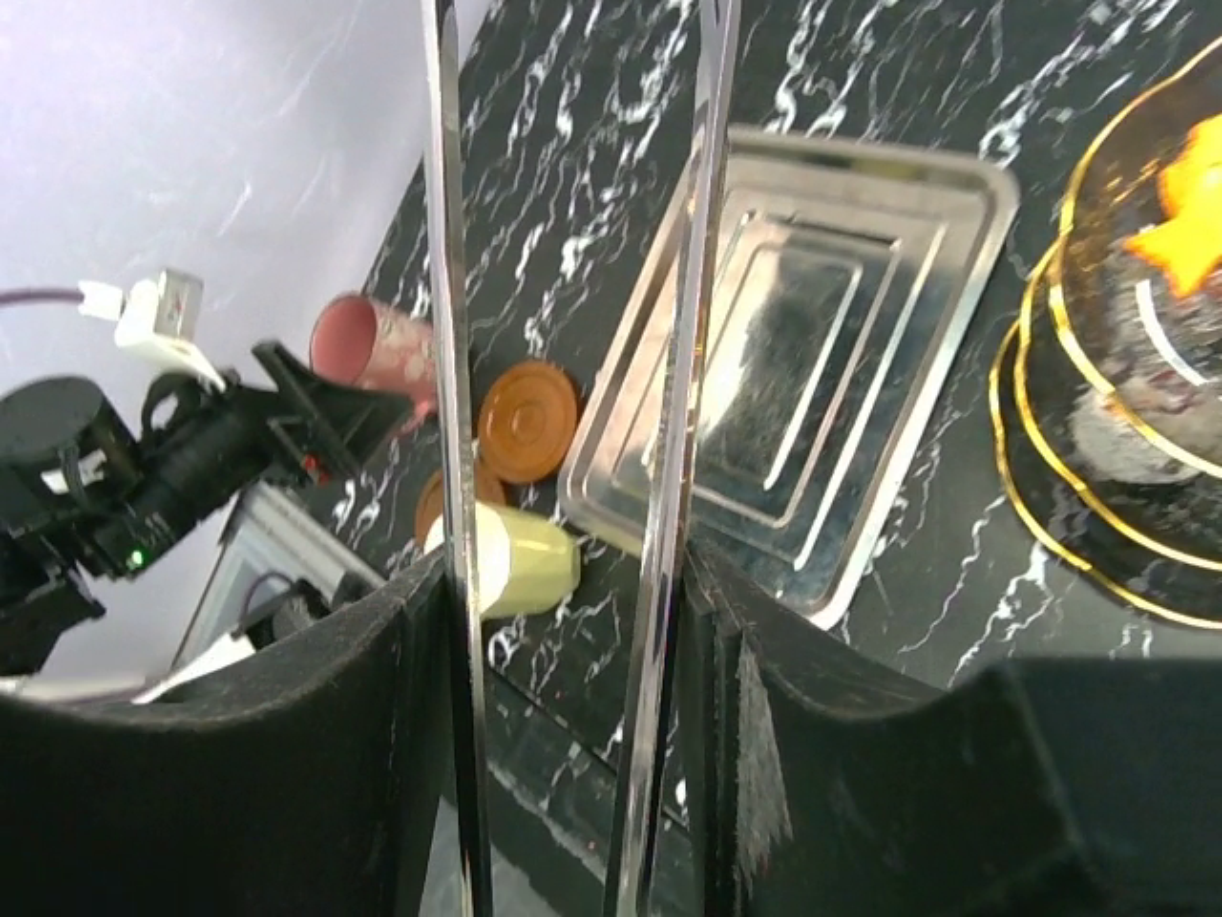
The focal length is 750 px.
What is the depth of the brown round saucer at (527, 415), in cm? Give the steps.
True size ≈ 10.8 cm
Edges: (503, 477), (552, 366)
Apparent size = √((552 − 503)² + (477 − 366)²) = 121 px
Distance = focal length × true size / apparent size = 750 × 10.8 / 121 = 66.9 cm
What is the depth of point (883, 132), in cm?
55.1
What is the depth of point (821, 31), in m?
0.59
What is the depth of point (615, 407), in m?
0.63
